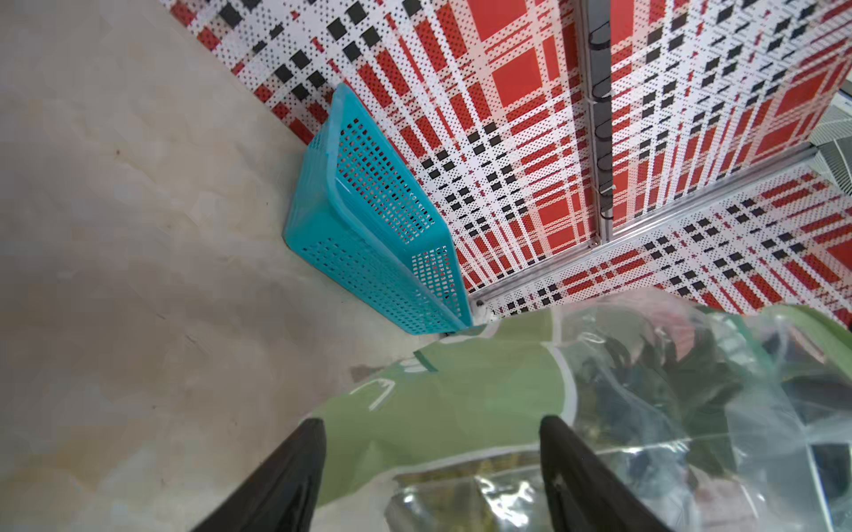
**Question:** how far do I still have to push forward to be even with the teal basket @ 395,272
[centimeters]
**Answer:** 25 cm ahead.

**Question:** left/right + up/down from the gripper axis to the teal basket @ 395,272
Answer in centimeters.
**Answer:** It's 4 cm left and 8 cm down in the gripper's frame.

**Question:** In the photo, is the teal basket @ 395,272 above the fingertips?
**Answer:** Yes.

